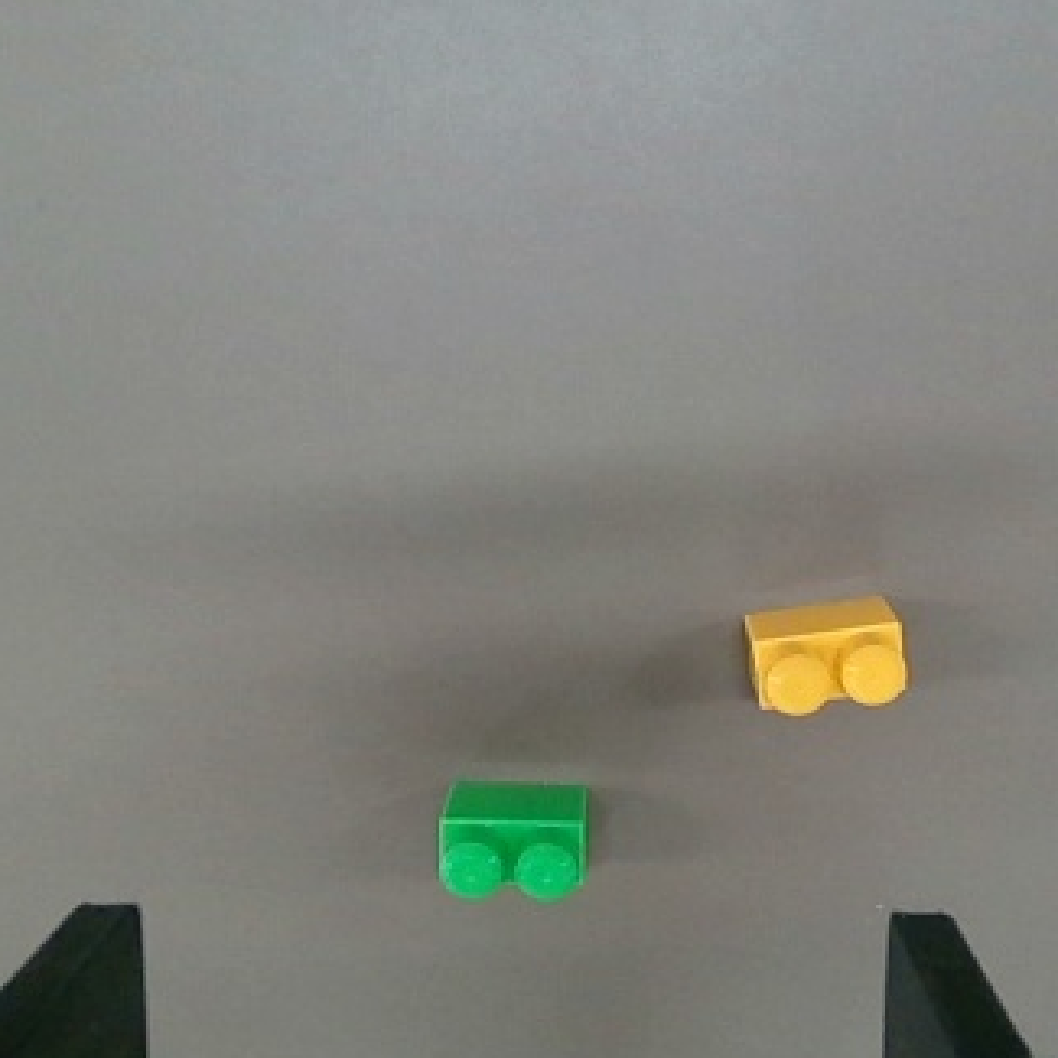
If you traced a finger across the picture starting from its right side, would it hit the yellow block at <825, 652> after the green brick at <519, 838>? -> No.
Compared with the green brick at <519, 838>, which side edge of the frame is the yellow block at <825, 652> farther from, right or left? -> Left.
